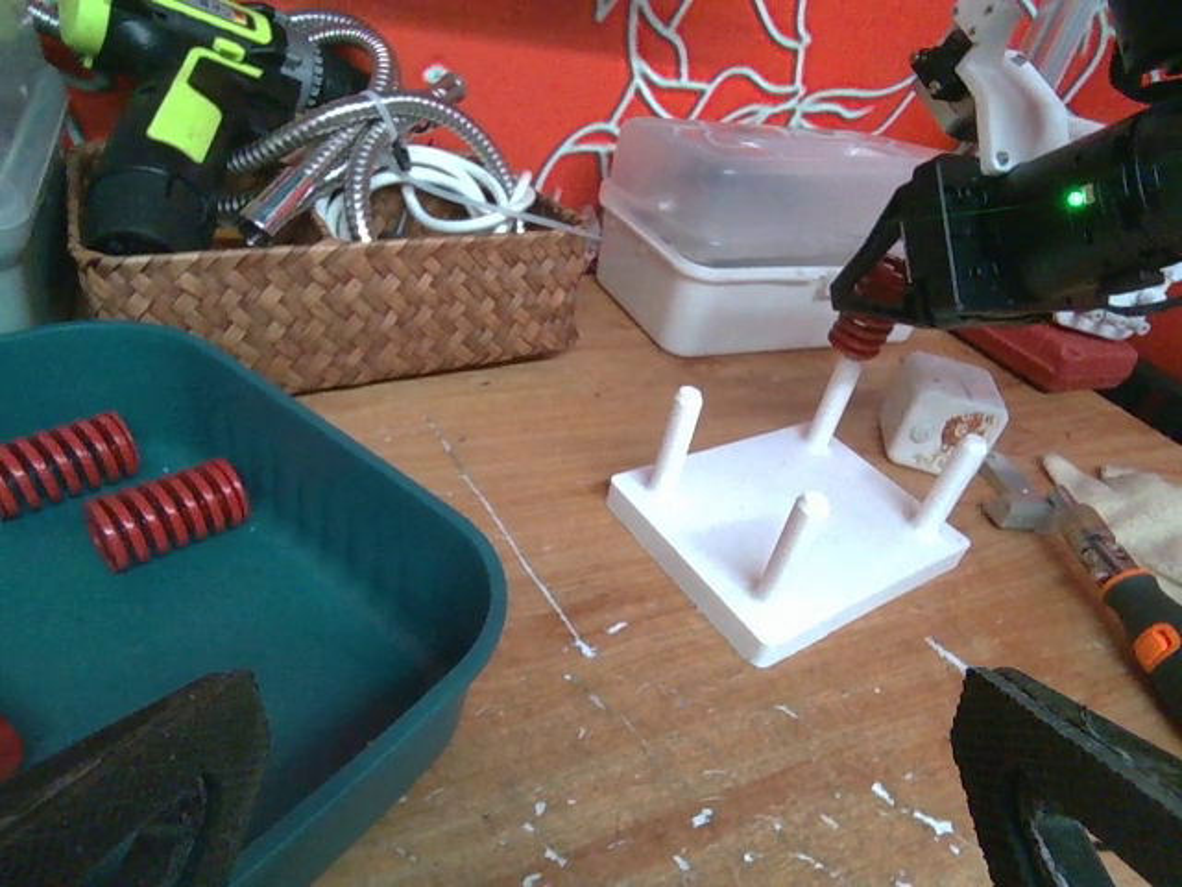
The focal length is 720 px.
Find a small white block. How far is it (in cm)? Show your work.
Pixel: (942, 411)
Edge pixels: (884, 399), (1001, 434)
Span in pixels = √((1001 - 884)² + (434 - 399)²) = 122 px
Actual span ≈ 7.3 cm
Distance = focal length · actual span / span in pixels = 720 · 7.3 / 122 = 43.1 cm
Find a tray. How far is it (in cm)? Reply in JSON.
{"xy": [398, 555], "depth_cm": 27.1}
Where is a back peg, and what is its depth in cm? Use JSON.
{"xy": [828, 411], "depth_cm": 41.3}
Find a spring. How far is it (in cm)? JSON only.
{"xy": [856, 339], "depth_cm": 38.7}
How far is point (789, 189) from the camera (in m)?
0.473
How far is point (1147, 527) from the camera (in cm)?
42.8
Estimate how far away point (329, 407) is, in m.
0.394
